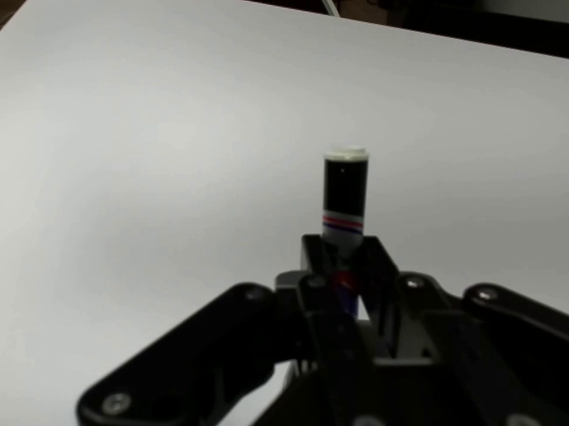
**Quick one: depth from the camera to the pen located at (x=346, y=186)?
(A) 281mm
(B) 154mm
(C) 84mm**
B

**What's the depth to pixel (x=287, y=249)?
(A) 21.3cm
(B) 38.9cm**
B

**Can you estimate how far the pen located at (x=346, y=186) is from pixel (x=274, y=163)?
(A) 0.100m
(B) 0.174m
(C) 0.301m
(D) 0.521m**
C

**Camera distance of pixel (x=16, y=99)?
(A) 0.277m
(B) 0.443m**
B

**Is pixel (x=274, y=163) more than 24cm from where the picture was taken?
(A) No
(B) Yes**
B

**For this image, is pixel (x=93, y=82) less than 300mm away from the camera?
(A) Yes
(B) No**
B

